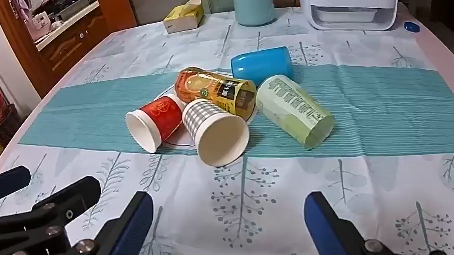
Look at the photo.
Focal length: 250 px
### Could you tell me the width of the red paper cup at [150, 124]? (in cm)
Looks like 5.8 centimeters.

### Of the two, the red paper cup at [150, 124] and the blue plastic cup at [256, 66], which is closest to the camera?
The nearer one is the red paper cup.

